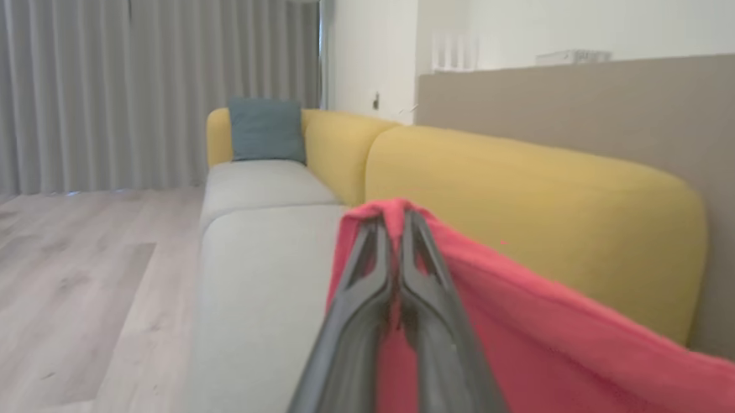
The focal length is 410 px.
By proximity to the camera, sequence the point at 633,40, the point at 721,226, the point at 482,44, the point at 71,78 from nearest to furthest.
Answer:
the point at 721,226 < the point at 633,40 < the point at 482,44 < the point at 71,78

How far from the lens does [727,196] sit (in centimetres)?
71.0

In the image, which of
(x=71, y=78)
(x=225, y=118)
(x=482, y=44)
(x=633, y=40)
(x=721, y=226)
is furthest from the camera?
(x=71, y=78)

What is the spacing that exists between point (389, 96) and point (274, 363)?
1.761 meters

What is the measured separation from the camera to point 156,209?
9.402ft

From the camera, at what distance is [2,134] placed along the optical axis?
3.021 m

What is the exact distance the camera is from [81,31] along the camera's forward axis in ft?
9.920

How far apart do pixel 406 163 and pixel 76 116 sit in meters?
3.021

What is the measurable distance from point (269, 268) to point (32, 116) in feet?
10.288

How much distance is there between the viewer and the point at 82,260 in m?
1.973

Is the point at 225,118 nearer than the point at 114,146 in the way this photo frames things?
Yes

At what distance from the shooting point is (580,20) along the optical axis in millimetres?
1297

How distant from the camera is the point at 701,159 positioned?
29.40 inches

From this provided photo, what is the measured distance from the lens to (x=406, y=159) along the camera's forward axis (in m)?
1.312

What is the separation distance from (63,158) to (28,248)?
4.517 feet

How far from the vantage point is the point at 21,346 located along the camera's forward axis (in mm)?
1317

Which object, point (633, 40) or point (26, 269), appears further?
point (26, 269)

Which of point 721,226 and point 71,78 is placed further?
point 71,78

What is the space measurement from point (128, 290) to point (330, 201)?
887mm

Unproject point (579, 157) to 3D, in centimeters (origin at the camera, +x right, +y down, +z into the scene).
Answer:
(42.1, -9.8, 78.6)

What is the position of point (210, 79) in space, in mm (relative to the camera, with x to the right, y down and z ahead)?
(-1291, -1051, 3404)

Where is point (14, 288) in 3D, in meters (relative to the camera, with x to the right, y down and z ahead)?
(-1.413, 0.329, 1.690)

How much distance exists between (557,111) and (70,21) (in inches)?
136.26
